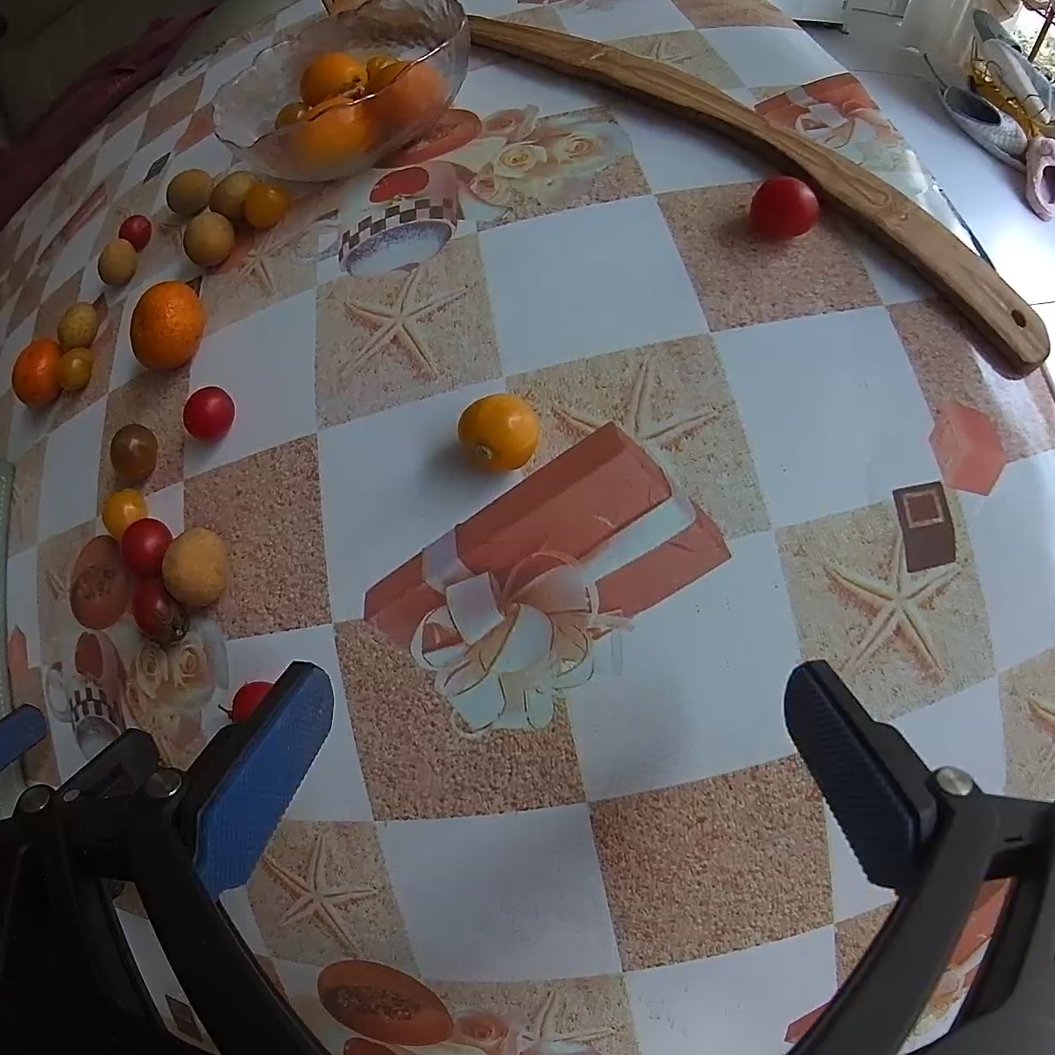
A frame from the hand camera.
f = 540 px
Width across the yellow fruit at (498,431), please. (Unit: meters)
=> About 0.022 meters.
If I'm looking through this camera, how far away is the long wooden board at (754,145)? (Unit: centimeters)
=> About 16.2 centimeters.
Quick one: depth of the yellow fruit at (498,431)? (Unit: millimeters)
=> About 140 millimeters.
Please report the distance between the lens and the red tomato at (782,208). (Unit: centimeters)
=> About 14.5 centimeters.
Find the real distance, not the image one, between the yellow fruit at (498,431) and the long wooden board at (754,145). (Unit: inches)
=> About 6.1 inches.
